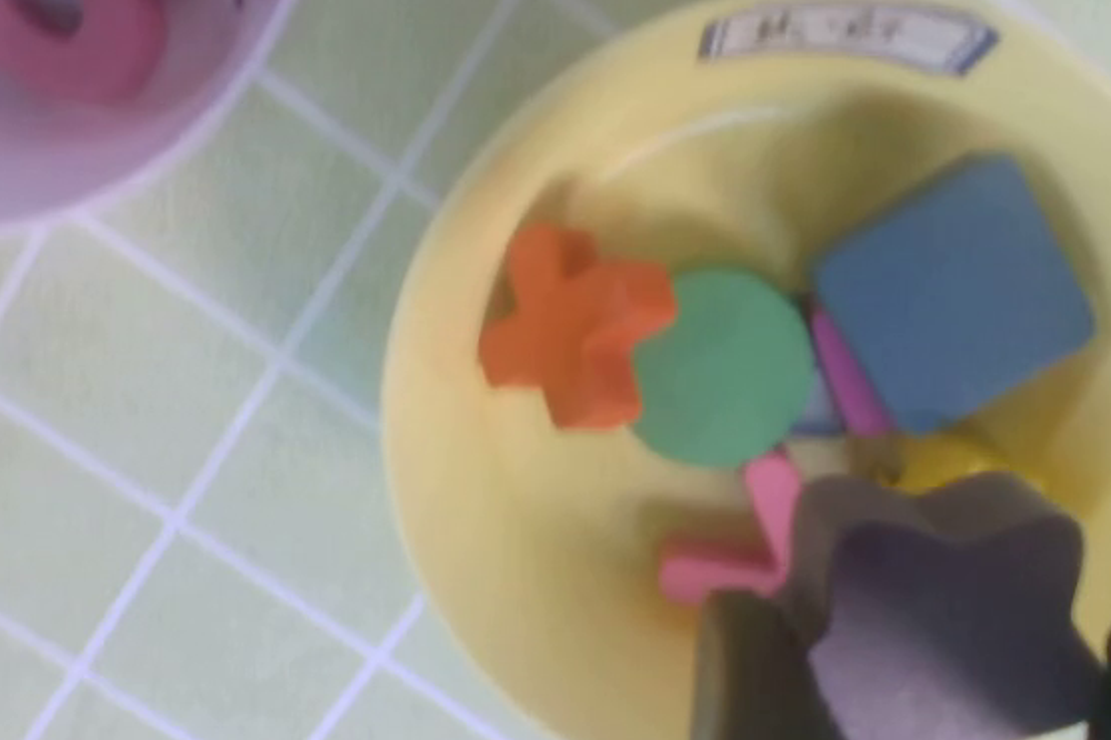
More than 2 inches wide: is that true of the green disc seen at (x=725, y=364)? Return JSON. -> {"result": false}
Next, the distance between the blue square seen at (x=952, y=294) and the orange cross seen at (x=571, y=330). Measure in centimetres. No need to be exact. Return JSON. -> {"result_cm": 6}
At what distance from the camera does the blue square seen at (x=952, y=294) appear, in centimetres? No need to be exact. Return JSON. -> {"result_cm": 19}
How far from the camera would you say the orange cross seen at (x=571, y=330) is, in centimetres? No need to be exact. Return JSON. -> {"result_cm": 20}
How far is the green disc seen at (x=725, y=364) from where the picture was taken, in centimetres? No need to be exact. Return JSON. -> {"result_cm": 21}
